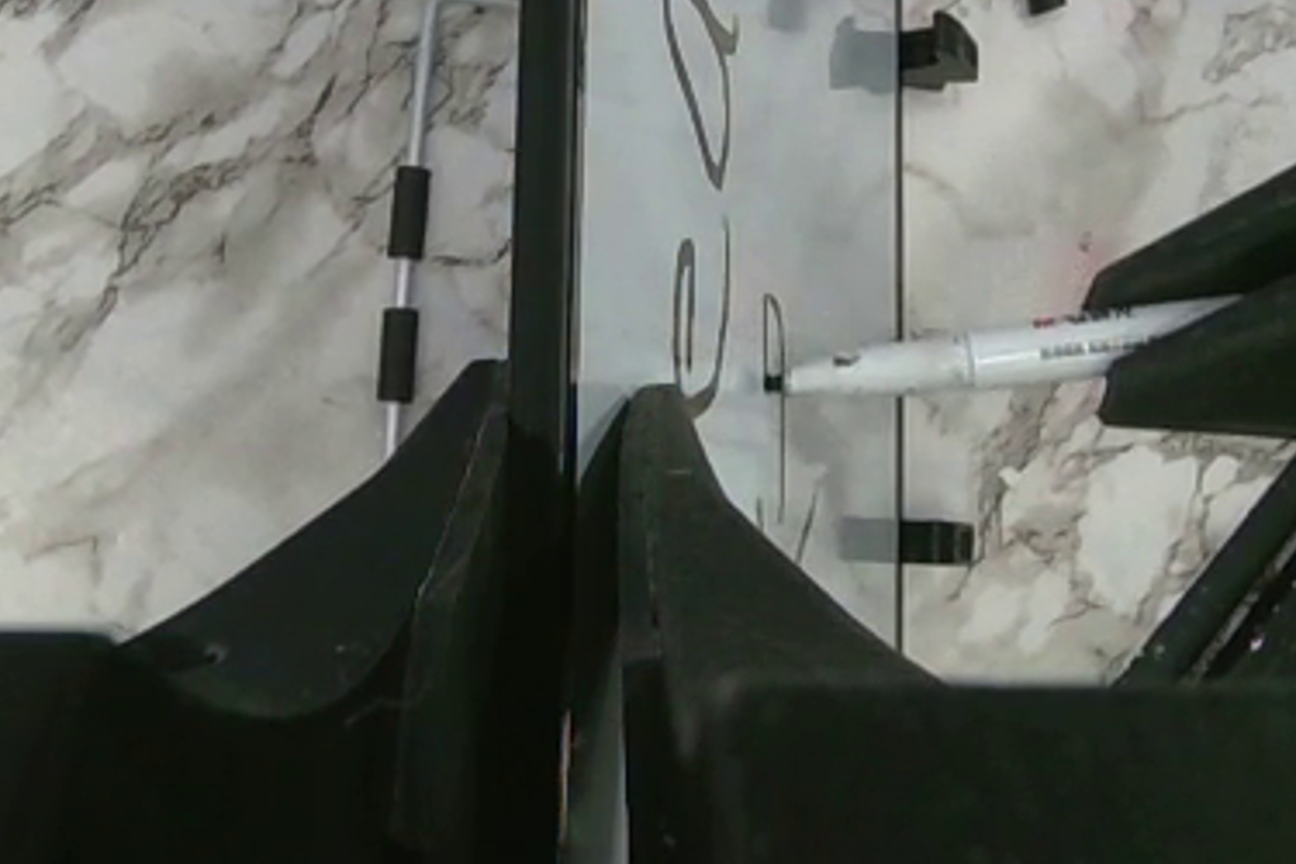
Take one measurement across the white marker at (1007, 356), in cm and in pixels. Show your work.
Physical span ≈ 6.1 cm
Edge pixels: (785, 386), (1169, 335)
Apparent span = √((1169 − 785)² + (386 − 335)²) = 387 px
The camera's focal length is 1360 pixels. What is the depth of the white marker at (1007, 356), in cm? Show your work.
Distance from the camera = focal length × physical span ÷ apparent span = 1360 × 6.1 ÷ 387 = 21.4 cm
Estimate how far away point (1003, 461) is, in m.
0.433
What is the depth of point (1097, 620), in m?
0.435
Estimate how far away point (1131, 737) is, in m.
0.033
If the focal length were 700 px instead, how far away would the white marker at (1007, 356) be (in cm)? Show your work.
Distance from the camera = focal length × physical span ÷ apparent span = 700 × 6.1 ÷ 387 = 11.0 cm
